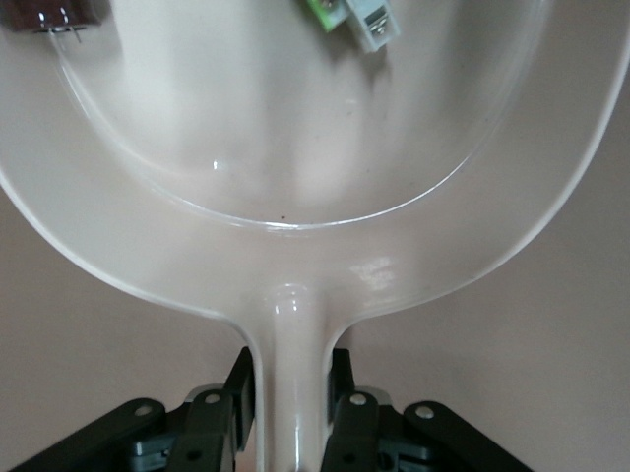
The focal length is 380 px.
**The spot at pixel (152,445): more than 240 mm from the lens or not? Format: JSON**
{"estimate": false}

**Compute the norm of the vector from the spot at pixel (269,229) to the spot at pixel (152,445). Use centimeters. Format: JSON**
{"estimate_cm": 10.5}

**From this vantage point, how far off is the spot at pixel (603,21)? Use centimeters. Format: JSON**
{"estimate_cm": 12.7}

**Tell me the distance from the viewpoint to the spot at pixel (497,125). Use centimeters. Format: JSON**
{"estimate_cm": 16.5}

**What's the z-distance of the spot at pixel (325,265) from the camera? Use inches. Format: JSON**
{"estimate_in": 6.7}

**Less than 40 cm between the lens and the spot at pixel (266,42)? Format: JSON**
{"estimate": true}

